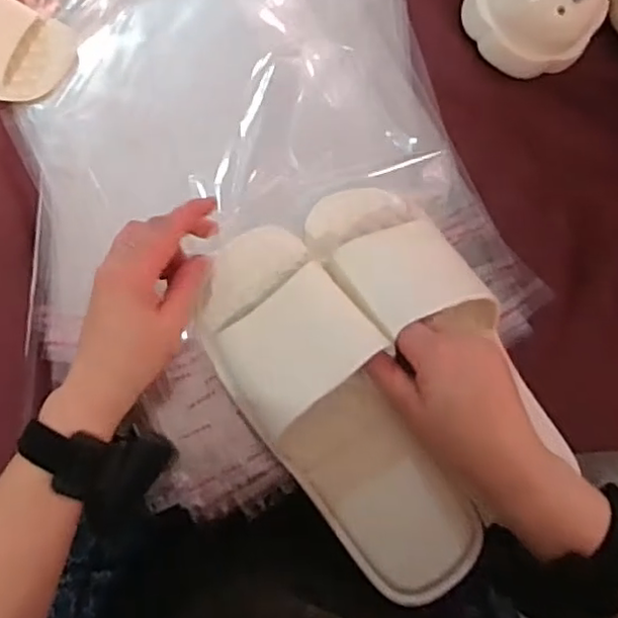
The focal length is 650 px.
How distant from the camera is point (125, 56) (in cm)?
57.7

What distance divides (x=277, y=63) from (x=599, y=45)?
1.023 ft

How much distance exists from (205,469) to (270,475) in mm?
48

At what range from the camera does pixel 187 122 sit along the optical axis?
57.9 cm

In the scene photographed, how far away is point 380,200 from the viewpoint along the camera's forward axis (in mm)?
546

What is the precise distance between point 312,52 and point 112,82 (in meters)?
0.199

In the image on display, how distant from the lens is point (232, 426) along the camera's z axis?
51.3 centimetres

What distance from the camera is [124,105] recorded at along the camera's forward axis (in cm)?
56.5

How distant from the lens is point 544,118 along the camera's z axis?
612 mm

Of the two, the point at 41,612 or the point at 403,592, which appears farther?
the point at 403,592

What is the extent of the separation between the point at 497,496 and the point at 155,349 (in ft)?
0.732

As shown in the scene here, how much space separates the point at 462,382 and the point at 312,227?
0.548 feet

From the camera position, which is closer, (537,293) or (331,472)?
(331,472)

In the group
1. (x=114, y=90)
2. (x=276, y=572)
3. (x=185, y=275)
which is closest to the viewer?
(x=185, y=275)

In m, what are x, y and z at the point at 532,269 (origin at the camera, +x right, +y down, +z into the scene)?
(0.181, -0.040, 0.576)

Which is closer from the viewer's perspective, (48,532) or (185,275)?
(48,532)

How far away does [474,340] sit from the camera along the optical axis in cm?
45.7

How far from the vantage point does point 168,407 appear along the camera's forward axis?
20.11 inches

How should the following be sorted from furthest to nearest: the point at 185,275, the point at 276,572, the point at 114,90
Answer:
1. the point at 114,90
2. the point at 276,572
3. the point at 185,275

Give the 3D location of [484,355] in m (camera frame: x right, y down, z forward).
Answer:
(0.110, 0.024, 0.456)

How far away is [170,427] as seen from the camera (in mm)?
510

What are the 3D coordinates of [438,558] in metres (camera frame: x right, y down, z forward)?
(0.078, 0.153, 0.479)

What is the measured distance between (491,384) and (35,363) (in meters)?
0.331
